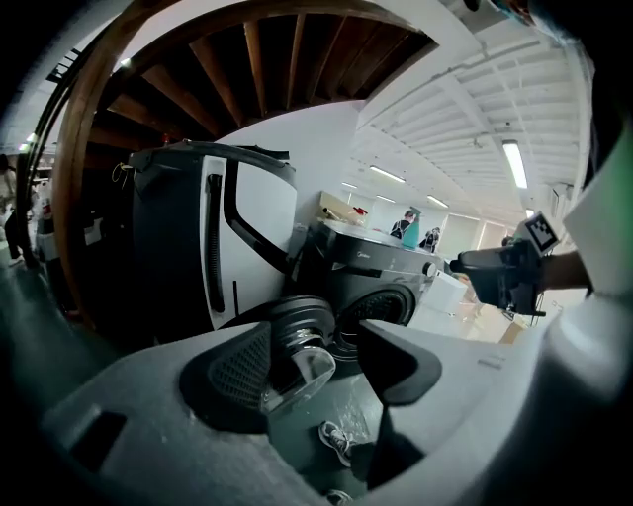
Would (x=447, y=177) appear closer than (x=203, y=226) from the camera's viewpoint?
No

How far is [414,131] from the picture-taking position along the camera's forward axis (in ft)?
5.979

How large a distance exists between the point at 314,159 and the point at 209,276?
167.0 centimetres

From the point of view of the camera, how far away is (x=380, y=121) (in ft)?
6.195

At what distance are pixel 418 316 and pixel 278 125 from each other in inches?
128.81

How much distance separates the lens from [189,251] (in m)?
0.412

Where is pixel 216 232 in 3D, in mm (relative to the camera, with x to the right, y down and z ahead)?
(-326, -55, 435)

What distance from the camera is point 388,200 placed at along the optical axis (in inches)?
252.95

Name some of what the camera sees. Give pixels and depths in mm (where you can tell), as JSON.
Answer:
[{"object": "machine", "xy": [372, 277], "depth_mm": 521}, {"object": "door", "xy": [296, 336]}]

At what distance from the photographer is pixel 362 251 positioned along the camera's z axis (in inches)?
19.10

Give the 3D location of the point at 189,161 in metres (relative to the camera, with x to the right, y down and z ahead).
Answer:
(-0.383, -0.268, 0.333)

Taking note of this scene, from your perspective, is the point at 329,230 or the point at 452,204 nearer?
the point at 329,230

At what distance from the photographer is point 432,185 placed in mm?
3613

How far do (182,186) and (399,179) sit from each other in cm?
466.7

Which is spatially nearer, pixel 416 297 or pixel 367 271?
pixel 367 271

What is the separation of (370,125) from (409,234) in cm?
260.0

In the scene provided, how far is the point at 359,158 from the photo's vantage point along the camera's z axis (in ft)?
12.115

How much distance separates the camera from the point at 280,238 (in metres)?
0.584
